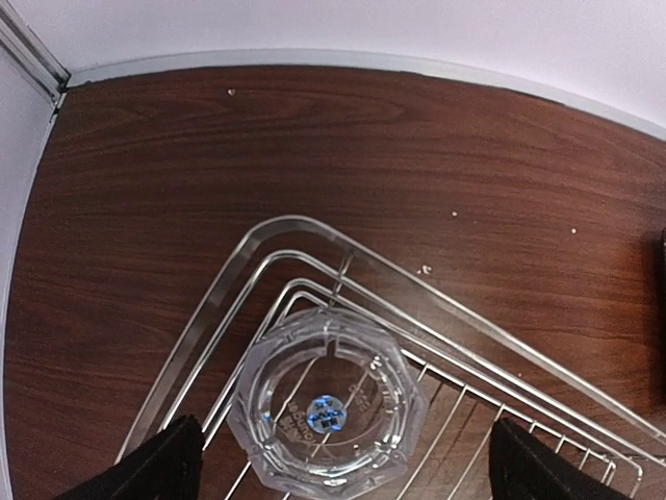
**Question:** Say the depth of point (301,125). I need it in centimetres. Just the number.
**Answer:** 25.8

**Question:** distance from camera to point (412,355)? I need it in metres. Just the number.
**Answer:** 0.223

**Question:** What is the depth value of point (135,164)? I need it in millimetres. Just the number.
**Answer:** 247

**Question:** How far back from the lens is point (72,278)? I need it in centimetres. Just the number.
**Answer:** 22.4

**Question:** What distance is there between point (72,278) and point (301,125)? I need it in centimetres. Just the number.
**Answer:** 22.2

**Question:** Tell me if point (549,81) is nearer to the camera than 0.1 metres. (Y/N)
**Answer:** N.

